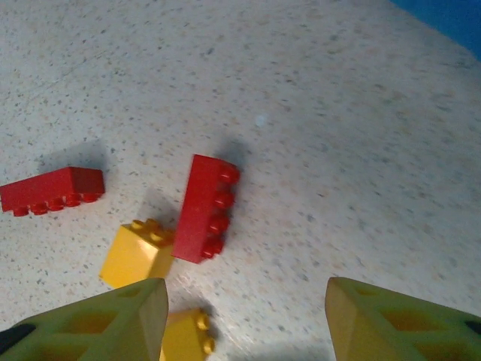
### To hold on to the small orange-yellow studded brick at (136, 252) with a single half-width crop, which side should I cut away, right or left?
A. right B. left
A

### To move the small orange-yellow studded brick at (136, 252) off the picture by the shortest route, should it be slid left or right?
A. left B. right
A

